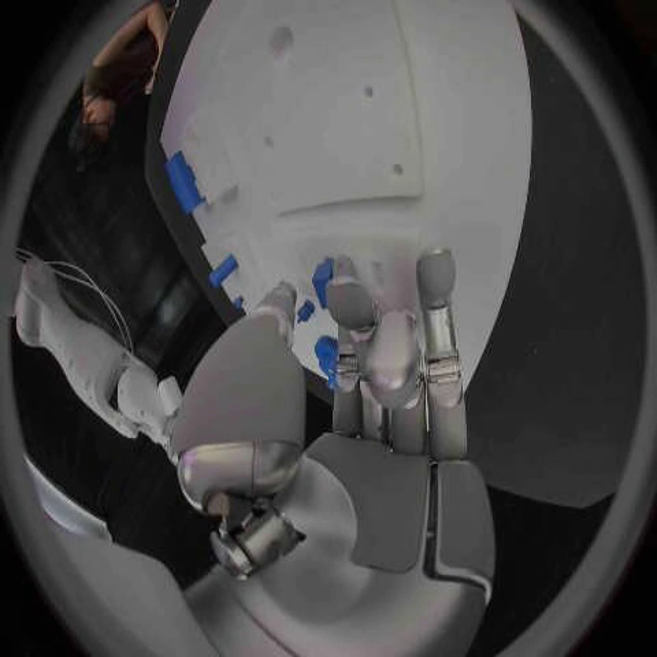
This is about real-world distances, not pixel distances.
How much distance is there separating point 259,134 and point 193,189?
0.395ft

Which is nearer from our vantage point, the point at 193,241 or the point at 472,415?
the point at 472,415

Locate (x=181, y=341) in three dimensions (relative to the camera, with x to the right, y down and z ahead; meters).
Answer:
(-1.101, 0.079, 1.078)

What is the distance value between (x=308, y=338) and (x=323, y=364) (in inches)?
1.72

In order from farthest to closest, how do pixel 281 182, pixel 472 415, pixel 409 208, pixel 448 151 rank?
1. pixel 472 415
2. pixel 281 182
3. pixel 409 208
4. pixel 448 151

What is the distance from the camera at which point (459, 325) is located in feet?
0.355

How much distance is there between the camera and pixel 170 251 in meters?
0.778

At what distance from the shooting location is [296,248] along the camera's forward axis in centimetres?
14.2

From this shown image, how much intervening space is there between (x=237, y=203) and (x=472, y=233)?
0.198 meters

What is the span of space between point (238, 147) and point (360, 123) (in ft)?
0.354

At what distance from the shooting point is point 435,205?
0.078 meters

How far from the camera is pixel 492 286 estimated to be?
0.265 feet

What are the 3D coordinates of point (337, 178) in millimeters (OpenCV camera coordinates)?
(3, -68, 93)

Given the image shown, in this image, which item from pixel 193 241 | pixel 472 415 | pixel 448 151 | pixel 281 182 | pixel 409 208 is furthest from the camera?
pixel 193 241

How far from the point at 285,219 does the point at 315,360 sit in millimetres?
185

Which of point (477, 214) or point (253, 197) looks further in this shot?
point (253, 197)

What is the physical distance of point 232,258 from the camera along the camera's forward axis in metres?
0.198

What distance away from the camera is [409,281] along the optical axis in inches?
4.09

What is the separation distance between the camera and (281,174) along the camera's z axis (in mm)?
109

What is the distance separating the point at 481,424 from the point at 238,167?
0.317 m

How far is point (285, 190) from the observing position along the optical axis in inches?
4.54

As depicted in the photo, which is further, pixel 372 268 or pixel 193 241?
pixel 193 241

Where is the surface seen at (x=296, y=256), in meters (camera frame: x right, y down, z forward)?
(-0.030, -0.048, 0.148)
